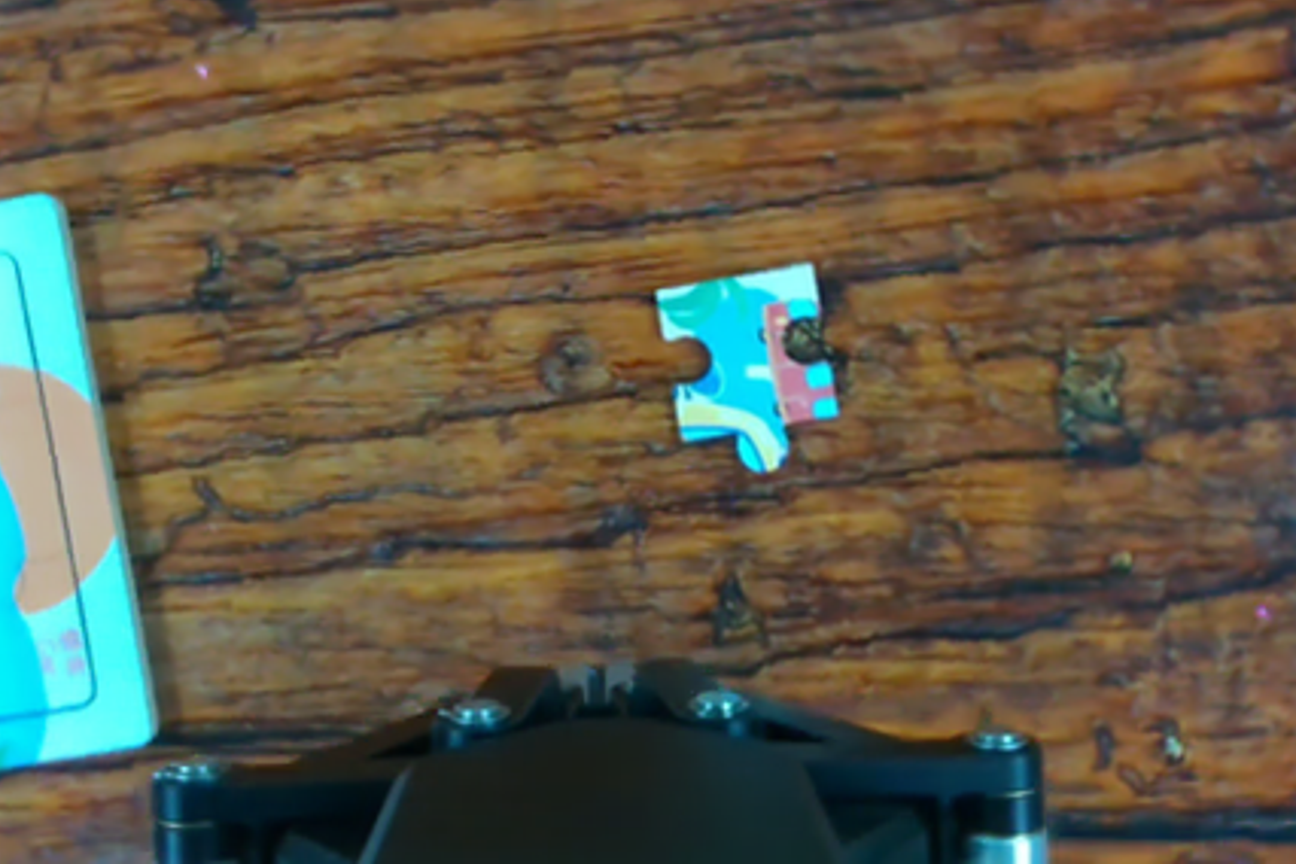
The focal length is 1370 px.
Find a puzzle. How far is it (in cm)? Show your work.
Pixel: (762, 390)
Edge pixels: (734, 279), (768, 471)
Size in pixels = sqrt((768 - 734)^2 + (471 - 279)^2) = 195 px
Actual size: about 5.1 cm
Distance = focal length * actual size / size in pixels = 1370 * 5.1 / 195 = 35.8 cm
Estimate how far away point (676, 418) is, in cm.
36.0
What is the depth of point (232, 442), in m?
0.367
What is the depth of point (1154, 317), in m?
0.353
